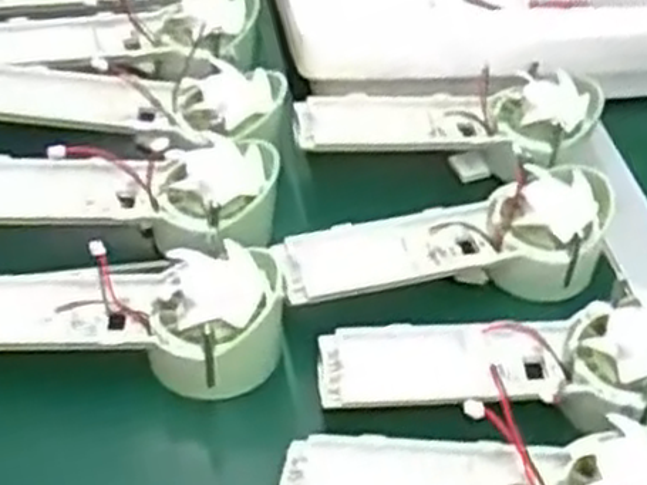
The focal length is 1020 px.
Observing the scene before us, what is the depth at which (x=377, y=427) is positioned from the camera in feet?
1.46

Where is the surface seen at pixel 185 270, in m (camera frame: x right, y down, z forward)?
(-0.063, 0.013, 0.479)

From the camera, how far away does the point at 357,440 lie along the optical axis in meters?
0.44

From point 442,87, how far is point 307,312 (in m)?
0.18

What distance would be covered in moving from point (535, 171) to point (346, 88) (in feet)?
0.43

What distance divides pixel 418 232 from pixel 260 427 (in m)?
0.13

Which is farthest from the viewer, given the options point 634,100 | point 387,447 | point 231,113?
point 634,100

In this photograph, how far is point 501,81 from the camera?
23.44 inches

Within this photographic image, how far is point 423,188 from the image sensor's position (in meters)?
0.61

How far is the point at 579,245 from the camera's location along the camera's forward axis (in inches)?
19.82

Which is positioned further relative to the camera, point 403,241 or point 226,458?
point 403,241

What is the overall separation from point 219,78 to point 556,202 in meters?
0.20

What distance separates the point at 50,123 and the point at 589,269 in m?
0.31

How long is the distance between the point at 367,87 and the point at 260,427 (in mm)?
222

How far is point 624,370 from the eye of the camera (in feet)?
1.46

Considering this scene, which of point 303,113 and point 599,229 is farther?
point 303,113

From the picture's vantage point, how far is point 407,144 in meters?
0.58

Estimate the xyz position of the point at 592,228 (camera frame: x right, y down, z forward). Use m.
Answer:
(0.137, -0.007, 0.510)

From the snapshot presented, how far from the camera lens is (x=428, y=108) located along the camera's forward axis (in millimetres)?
585

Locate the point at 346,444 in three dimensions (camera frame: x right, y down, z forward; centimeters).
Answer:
(1.0, 8.7, 44.2)

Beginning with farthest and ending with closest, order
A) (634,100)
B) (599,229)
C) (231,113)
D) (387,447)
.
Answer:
(634,100)
(231,113)
(599,229)
(387,447)

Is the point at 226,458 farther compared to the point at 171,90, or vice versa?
the point at 171,90

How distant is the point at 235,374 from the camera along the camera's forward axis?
47.1 cm
